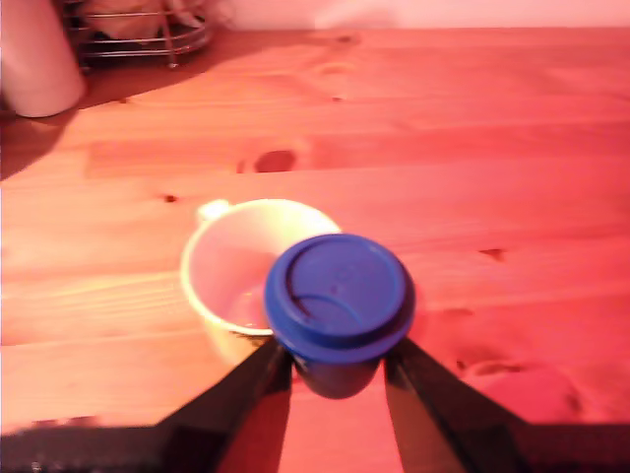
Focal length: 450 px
Q1. Estimate how far from the lens the wooden table at <513, 147> is. Give it in inches.
A1. Roughly 15.9 in

Q2. camera to the blue capsule at <341, 302> longer than camera to the open yellow cup at <236, 271>? Return a boolean.
A2. False

Q3. Say the depth of the point at <221, 431>. Give it in inches.
A3. Roughly 3.0 in

Q4. Between the point at <16, 226> and the point at <542, 386>, which is nearer the lens?
A4. The point at <542, 386>

Q5. From where this photo was taken, how far away is the point at <131, 371> in inches?
A5. Roughly 10.4 in

Q6. Which is more close to camera, the point at <49, 330> or the point at <453, 130>?
A6. The point at <49, 330>

Q7. The point at <328, 103>: less than 10 in from camera? Return a boolean.
A7. False

